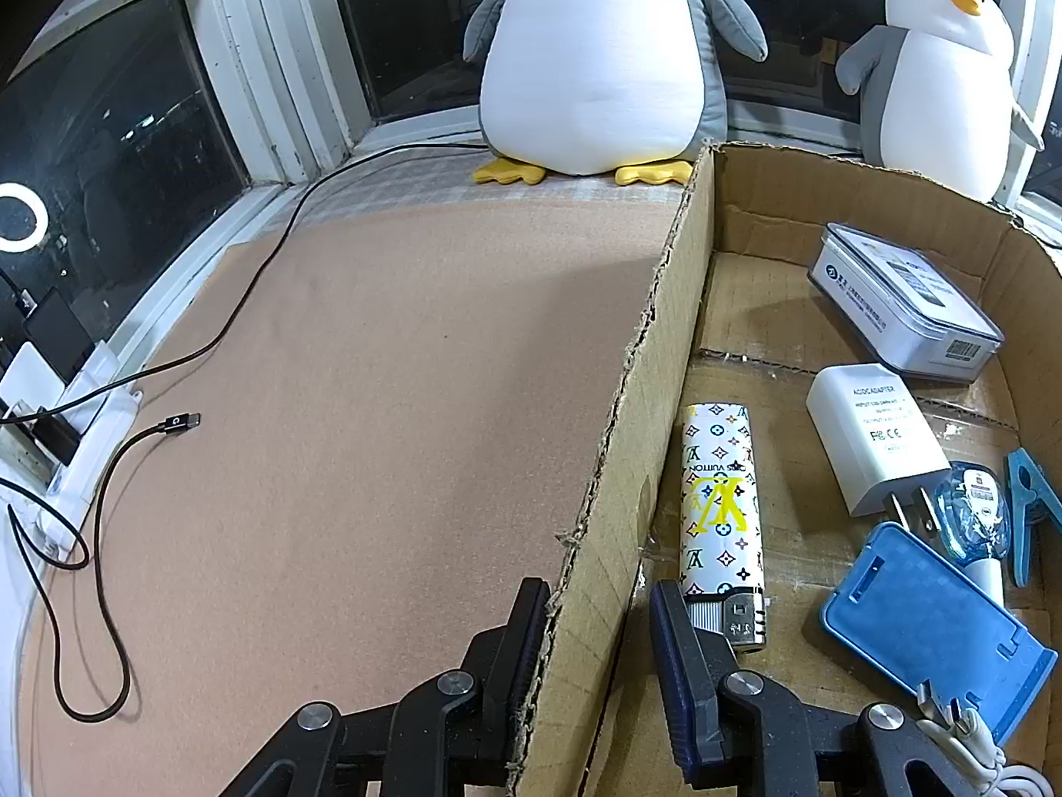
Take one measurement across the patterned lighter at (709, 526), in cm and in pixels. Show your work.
Real size: about 2.3 cm
Edge pixels: (681, 528), (760, 525)
Apparent size = sqrt((760 - 681)^2 + (528 - 525)^2) = 79 px
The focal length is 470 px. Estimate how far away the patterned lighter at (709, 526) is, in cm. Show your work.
Depth = focal length * real size / apparent size = 470 * 2.3 / 79 = 13.7 cm
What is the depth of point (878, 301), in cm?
14.1
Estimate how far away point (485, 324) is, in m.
0.21
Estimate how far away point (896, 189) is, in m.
0.16
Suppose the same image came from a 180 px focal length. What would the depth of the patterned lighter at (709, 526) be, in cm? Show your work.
Depth = focal length * real size / apparent size = 180 * 2.3 / 79 = 5.2 cm
